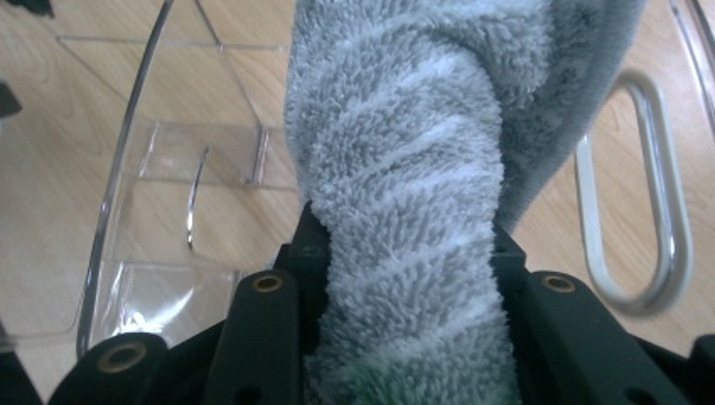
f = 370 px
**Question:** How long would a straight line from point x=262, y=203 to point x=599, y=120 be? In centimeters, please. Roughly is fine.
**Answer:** About 24 cm.

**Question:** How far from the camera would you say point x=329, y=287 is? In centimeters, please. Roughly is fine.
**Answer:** About 8 cm.

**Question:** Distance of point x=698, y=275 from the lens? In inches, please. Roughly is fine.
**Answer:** About 9 in.

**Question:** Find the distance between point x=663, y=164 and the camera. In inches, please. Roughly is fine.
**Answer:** About 10 in.

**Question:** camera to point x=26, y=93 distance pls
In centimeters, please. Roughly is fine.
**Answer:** About 26 cm.

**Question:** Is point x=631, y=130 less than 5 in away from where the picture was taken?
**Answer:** No.

